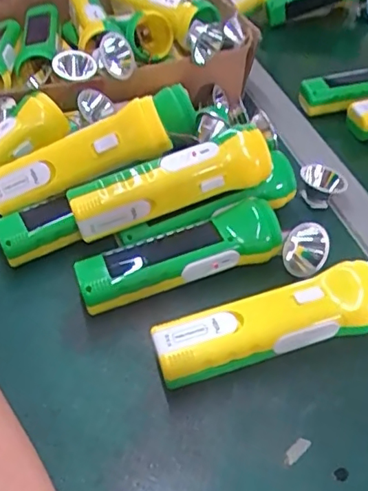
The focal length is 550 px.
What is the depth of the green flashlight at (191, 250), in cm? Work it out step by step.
Edge pixels: (79, 289), (279, 222)
Real span ≈ 17.0 cm
Span in the image = √((279 − 79)² + (289 − 222)²) = 211 px
Distance = focal length × real span / span in the image = 550 × 17.0 / 211 = 44.3 cm
